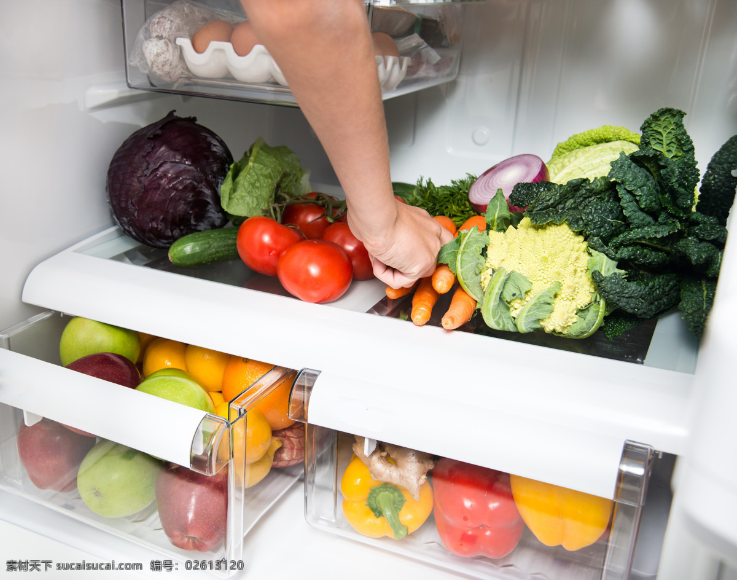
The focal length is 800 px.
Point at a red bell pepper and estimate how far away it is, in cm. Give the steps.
Location: (475, 509)
Edge pixels: (440, 459), (505, 555)
Apparent size = sqrt((505 - 440)^2 + (555 - 459)^2) = 116 px
Real size: about 11.1 cm
Distance = focal length * real size / apparent size = 800 * 11.1 / 116 = 76.6 cm
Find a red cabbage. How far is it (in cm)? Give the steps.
Location: (168, 181)
Edge pixels: (131, 236), (203, 126)
Apparent size = sqrt((203 - 131)^2 + (236 - 126)^2) = 131 px
Real size: about 16.5 cm
Distance = focal length * real size / apparent size = 800 * 16.5 / 131 = 100.8 cm
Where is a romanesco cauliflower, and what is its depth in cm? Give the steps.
Location: (542, 272)
Edge pixels: (489, 232), (597, 316)
Apparent size = sqrt((597 - 489)^2 + (316 - 232)^2) = 137 px
Real size: about 13.7 cm
Distance = focal length * real size / apparent size = 800 * 13.7 / 137 = 80.0 cm
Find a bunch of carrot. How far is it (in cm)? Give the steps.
Location: (438, 288)
Edge pixels: (421, 325), (470, 219)
Apparent size = sqrt((470 - 421)^2 + (325 - 219)^2) = 117 px
Real size: about 12.1 cm
Distance = focal length * real size / apparent size = 800 * 12.1 / 117 = 82.7 cm
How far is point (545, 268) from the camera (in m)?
0.790
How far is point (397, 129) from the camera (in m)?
1.256
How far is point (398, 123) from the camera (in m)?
1.249
